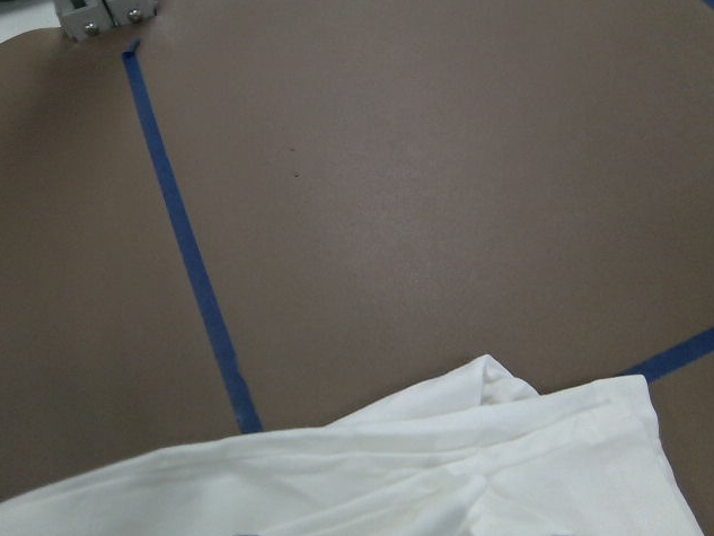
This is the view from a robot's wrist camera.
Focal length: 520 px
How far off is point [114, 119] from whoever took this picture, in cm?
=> 35.3 cm.
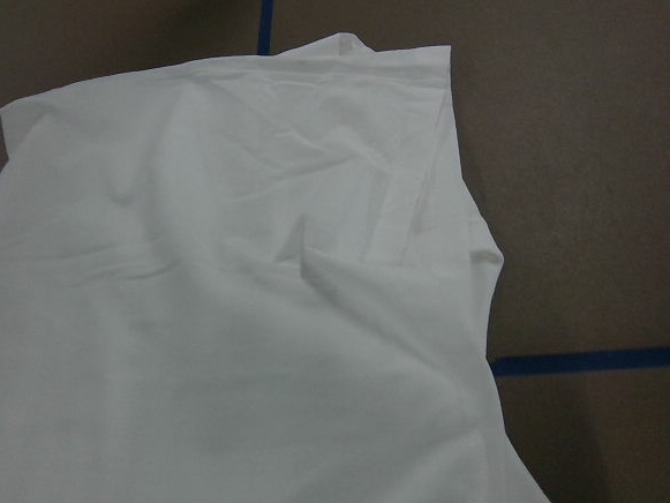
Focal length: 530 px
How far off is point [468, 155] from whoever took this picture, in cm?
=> 33.4 cm.
